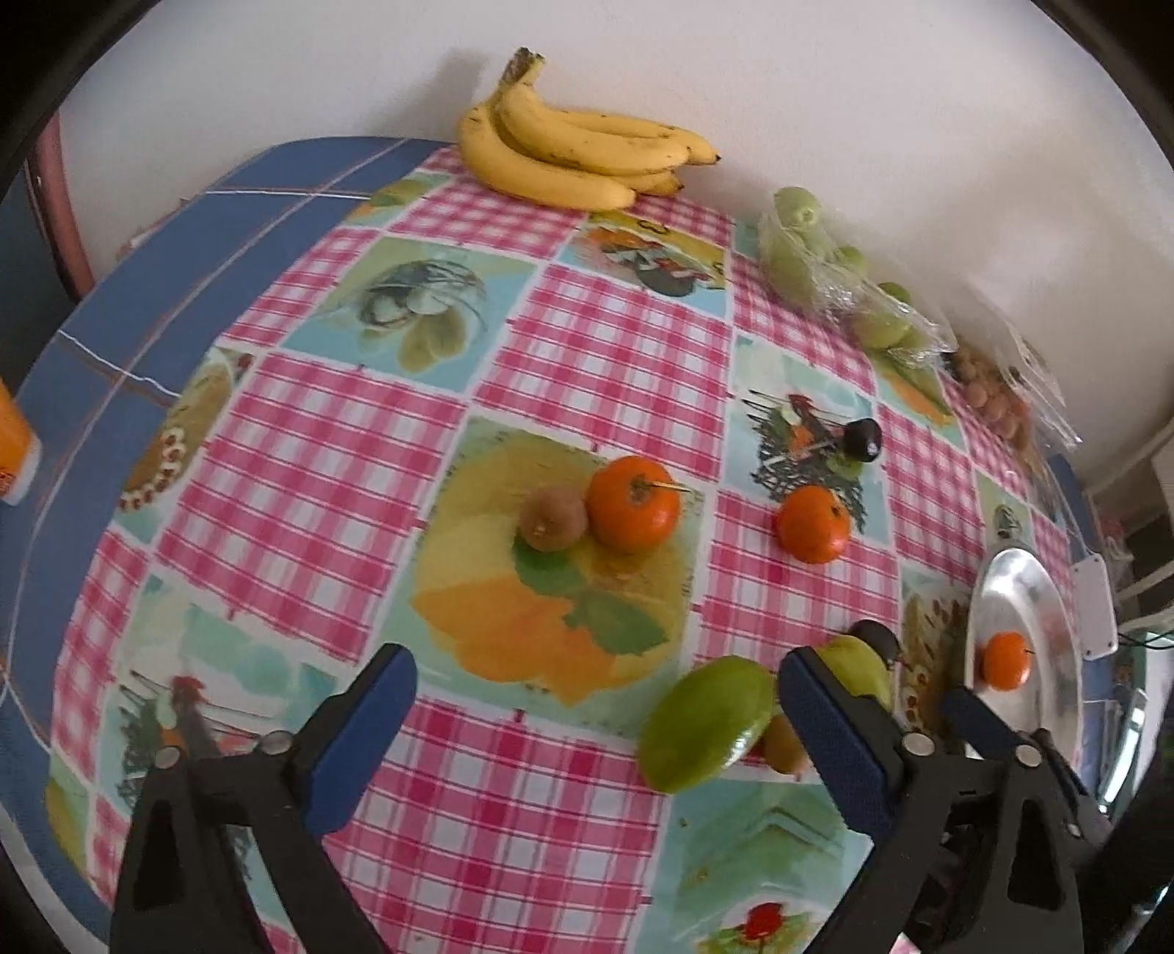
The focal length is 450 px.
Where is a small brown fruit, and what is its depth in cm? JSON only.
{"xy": [552, 518], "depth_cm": 16.4}
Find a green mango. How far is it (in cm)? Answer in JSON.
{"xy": [715, 713], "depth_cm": 13.5}
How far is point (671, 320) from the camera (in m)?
0.257
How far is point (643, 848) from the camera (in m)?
0.137
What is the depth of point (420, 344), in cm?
21.0
